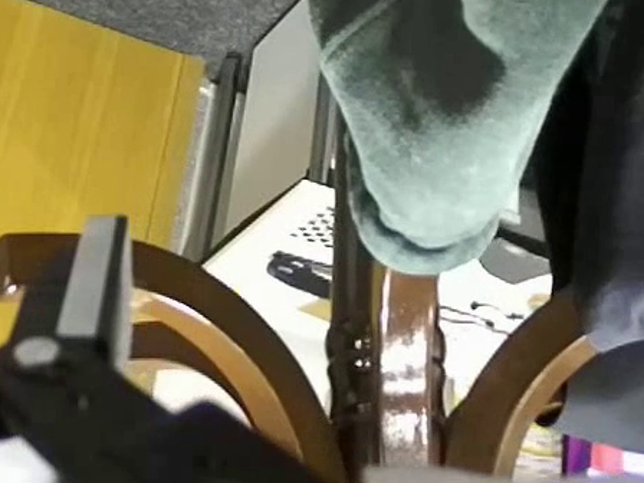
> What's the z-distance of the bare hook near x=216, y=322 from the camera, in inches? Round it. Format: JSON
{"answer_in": 13}
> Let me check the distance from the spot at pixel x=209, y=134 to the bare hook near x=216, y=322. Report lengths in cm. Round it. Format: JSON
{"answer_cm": 220}
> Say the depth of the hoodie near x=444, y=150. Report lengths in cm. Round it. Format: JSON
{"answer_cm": 23}
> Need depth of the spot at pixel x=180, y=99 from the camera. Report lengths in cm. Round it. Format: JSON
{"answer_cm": 251}
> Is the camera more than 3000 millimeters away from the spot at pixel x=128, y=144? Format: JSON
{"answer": false}
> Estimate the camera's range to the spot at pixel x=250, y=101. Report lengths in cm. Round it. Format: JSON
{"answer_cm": 236}
